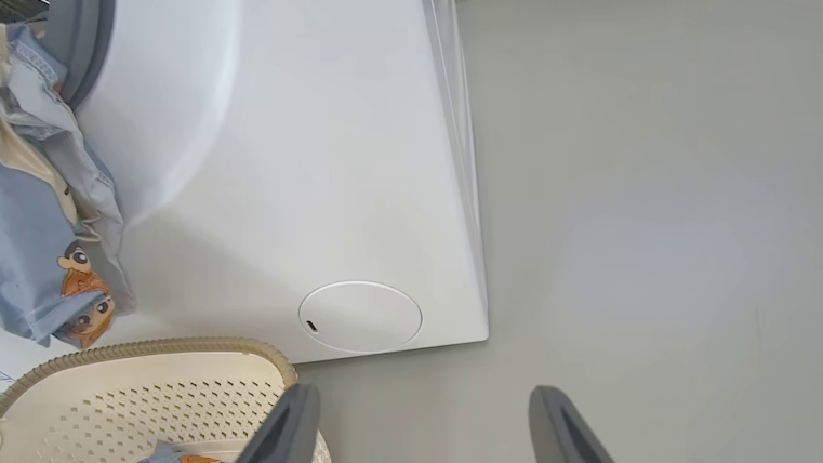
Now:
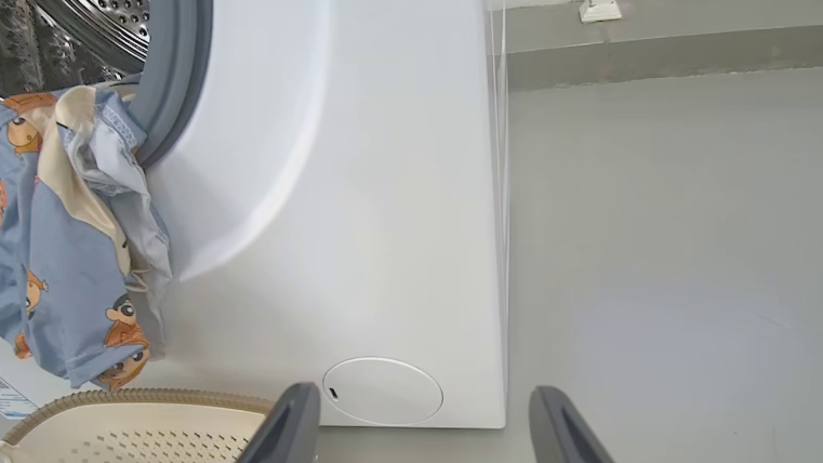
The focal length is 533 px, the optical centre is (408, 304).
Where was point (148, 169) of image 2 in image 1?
[76, 106]
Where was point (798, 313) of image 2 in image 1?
[771, 189]
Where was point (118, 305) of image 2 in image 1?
[69, 253]
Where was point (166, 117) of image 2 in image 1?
[83, 46]
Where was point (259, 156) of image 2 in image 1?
[188, 76]
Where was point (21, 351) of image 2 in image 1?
out of view
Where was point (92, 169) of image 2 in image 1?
[16, 111]
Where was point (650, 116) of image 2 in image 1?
[608, 10]
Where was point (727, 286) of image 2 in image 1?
[698, 172]
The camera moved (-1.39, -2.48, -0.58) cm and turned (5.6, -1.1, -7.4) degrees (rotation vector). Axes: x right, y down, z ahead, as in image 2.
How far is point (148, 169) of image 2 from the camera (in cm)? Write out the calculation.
In image 1: (76, 106)
Lens distortion: small
Without the rotation = (76, 106) rotated by (-5.6, 1.1, 7.4) degrees = (125, 127)
Disparity in y = 127 − 169 = -42 px
Pixels from centre = 127 − 304 = -177 px
Depth = (focal length × move down − pixels from centre × move ahead) / disparity = (533 × (-2.48) − (-177) × (-0.58)) / (-42) = (-1321.84 − 102.66) / (-42) = -1424.5 / (-42) = 33.9 cm
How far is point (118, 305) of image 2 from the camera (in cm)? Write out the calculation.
In image 1: (69, 253)
Lens distortion: small
Without the rotation = (69, 253) rotated by (-5.6, 1.1, 7.4) degrees = (92, 264)
Disparity in y = 264 − 305 = -41 px
Pixels from centre = 264 − 304 = -40 px
Depth = (focal length × move down − pixels from centre × move ahead) / disparity = (533 × (-2.48) − (-40) × (-0.58)) / (-41) = (-1321.84 − 23.2) / (-41) = -1345.04 / (-41) = 32.8 cm
